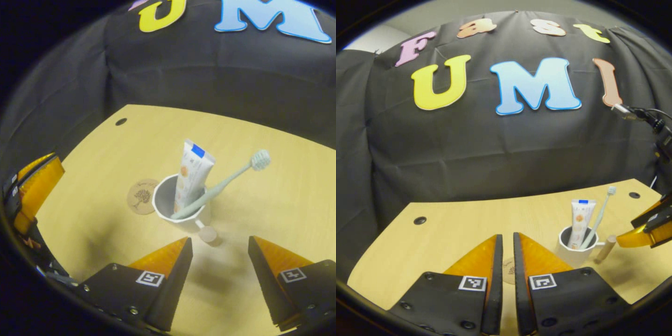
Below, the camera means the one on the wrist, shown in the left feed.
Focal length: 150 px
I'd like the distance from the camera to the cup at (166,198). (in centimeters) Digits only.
23.6
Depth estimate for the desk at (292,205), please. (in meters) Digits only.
0.218
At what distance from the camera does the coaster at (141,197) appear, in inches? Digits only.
13.5
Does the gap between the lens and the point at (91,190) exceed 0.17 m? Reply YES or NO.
YES
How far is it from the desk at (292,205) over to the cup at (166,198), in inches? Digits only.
9.6
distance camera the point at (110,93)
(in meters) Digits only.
0.796
